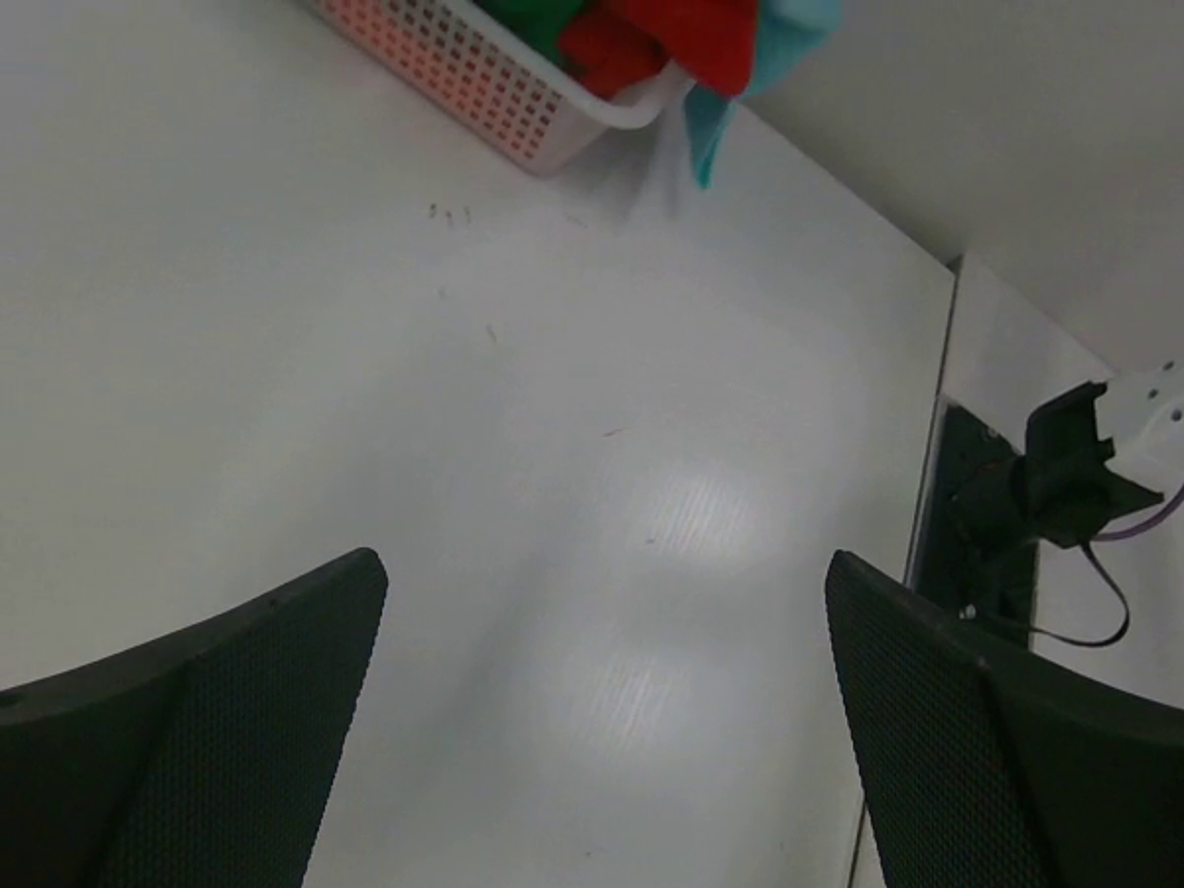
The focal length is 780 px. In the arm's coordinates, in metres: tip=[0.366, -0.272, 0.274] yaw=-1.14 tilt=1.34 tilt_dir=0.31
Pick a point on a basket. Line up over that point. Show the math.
Basket: pixel (448, 48)
Where the gripper would land: (373, 721)
Error right in the image ≈ -0.023 m (as if seen from straight overhead; perspective puts the point's pixel right of the landing spot)
Error up in the image ≈ 0.365 m
Image right, in the arm's axes = (cos(yaw), sin(yaw)) = (cos(-1.14), sin(-1.14)) = (0.418, -0.909)
Image up, in the arm's axes = (-sin(yaw), cos(yaw)) = (0.909, 0.418)
Move = error right × image right + error up × image up = -0.023 × (0.418, -0.909) + 0.365 × (0.909, 0.418) = (0.322, 0.173) m
New position = tip + move = (0.366, -0.272) + (0.322, 0.173) = (0.688, -0.099) m
Length of the move = √(0.322² + 0.173²) = 0.366 m
Already lined up (within 0.02 m)? 0.366 ≥ 0.02, so no
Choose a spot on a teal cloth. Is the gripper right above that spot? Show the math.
Teal cloth: pixel (794, 28)
Where the gripper would land: (373, 721)
Error right in the image ≈ 0.149 m
Error up in the image ≈ 0.365 m
Image right, in the arm's axes = (cos(yaw), sin(yaw)) = (cos(-1.14), sin(-1.14)) = (0.418, -0.909)
Image up, in the arm's axes = (-sin(yaw), cos(yaw)) = (0.909, 0.418)
Move = error right × image right + error up × image up = 0.149 × (0.418, -0.909) + 0.365 × (0.909, 0.418) = (0.394, 0.017) m
New position = tip + move = (0.366, -0.272) + (0.394, 0.017) = (0.760, -0.255) m
Length of the move = √(0.394² + 0.017²) = 0.394 m
Lined up (within 0.02 m)? 0.394 ≥ 0.02, so no
